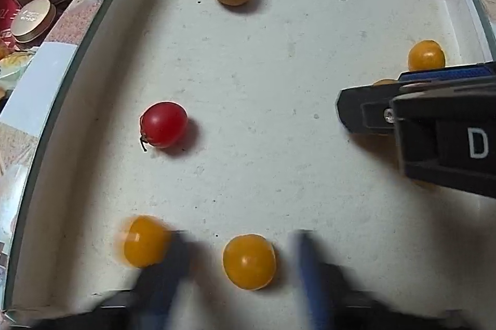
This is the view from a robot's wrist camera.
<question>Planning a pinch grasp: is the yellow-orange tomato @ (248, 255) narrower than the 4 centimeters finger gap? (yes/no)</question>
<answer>Yes.</answer>
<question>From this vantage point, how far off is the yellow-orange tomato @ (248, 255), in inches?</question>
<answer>Approx. 4.4 inches.</answer>
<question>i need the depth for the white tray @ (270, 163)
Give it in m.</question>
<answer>Approx. 0.140 meters.</answer>
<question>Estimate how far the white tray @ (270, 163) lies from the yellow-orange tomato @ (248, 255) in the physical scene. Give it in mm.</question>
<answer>Approx. 44 millimeters.</answer>
